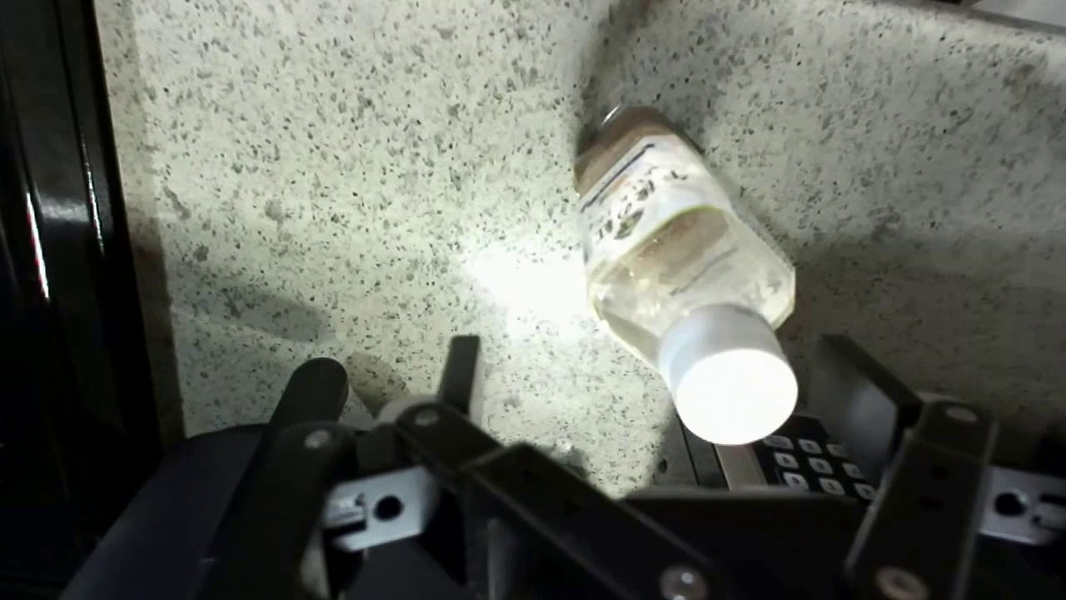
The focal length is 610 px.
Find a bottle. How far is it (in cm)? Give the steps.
Location: (689, 276)
Opposite edges: (615, 336), (748, 226)
Span in pixels = sqrt((748 - 615)^2 + (336 - 226)^2) = 173 px
Physical span: about 6.2 cm
Depth = focal length * physical span / span in pixels = 610 * 6.2 / 173 = 21.9 cm
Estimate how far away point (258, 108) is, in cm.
33.4
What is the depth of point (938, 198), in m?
0.348
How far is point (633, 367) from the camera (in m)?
0.405
